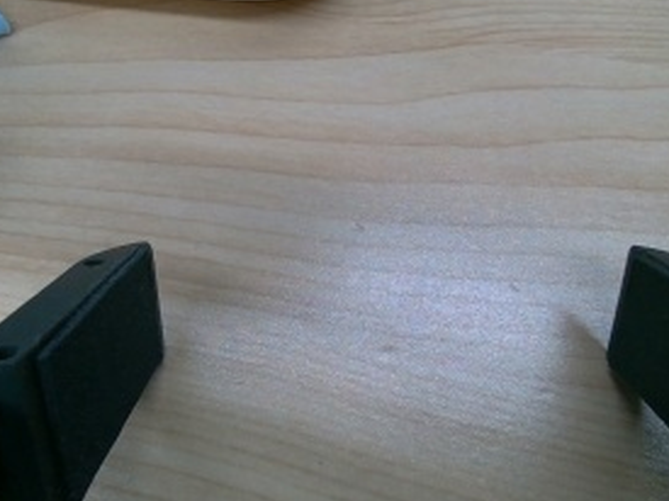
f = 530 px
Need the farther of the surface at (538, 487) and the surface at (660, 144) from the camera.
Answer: The surface at (660, 144) is deeper.
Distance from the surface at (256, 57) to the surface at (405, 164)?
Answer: Approximately 49 mm.
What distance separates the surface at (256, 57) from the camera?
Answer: 134 mm.
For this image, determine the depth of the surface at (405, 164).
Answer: 117 mm.
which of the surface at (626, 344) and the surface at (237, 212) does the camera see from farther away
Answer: The surface at (237, 212), it's more distant.
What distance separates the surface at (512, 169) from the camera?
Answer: Roughly 117 mm from the viewpoint.
